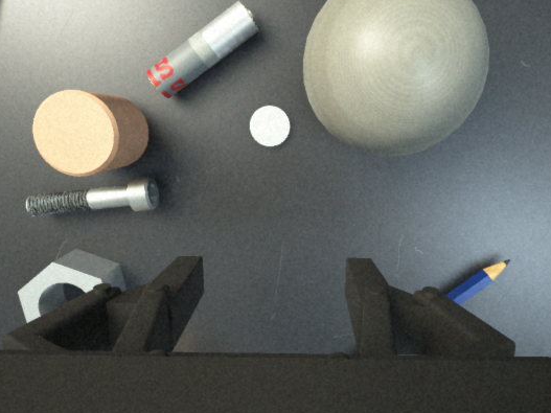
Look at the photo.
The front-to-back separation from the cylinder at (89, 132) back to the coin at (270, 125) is 29 millimeters.
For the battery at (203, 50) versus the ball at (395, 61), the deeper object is the battery.
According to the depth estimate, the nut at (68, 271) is 191 millimeters from the camera.
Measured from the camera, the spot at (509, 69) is 182 millimeters away.
